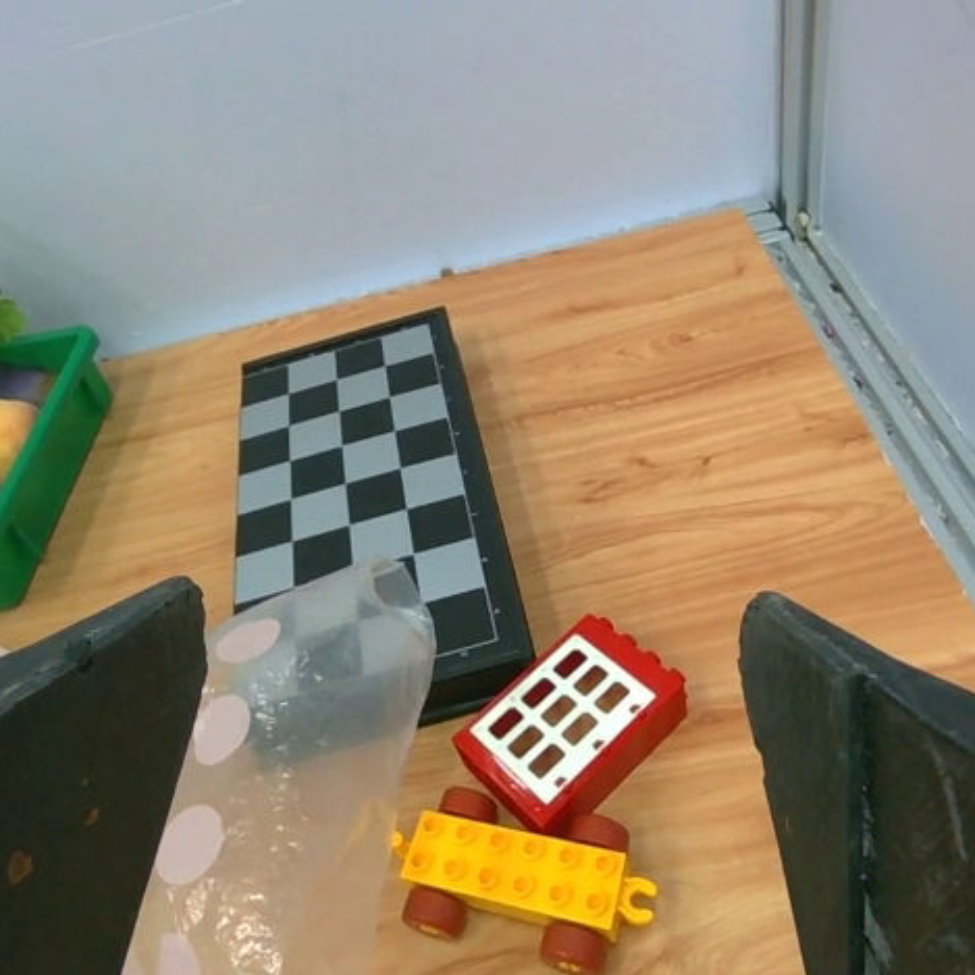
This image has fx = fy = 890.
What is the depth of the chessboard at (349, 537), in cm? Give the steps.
True span ≈ 15.9 cm
Edge pixels: (235, 566), (495, 500)
Apparent span = √((495 - 235)² + (566 - 500)²) = 268 px
Distance from the camera = focal length · true span / apparent span = 890 · 15.9 / 268 = 52.8 cm
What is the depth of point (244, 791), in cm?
30.3
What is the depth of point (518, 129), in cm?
70.3
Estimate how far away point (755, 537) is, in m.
0.51
